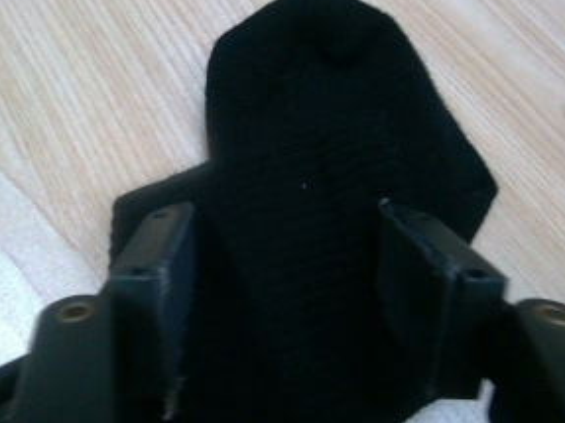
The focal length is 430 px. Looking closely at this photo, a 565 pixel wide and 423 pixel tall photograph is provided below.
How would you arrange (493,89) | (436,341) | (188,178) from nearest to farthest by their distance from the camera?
(436,341), (188,178), (493,89)

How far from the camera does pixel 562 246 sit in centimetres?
12.8

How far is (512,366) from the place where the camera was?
6.5cm

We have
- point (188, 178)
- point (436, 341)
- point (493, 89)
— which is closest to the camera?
point (436, 341)

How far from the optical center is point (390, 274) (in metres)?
0.087

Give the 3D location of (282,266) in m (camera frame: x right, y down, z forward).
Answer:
(0.000, 0.012, 0.090)

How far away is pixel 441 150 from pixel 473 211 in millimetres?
16

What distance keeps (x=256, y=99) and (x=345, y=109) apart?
2.1 centimetres

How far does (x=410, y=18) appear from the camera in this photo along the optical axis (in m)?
0.148

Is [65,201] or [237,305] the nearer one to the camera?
[237,305]

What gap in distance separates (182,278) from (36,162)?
0.219ft

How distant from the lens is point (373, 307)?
0.300 feet

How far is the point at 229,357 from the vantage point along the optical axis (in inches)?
3.42

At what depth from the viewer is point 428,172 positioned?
10.0 cm

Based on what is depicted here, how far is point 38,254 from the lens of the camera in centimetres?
10.7

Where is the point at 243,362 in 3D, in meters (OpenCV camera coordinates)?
(-0.008, 0.031, 0.087)

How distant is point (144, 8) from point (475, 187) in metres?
0.112

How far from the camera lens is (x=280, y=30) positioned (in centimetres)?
10.5

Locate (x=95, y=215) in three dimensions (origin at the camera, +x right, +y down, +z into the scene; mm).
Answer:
(-51, 1, 112)

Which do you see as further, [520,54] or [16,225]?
[520,54]
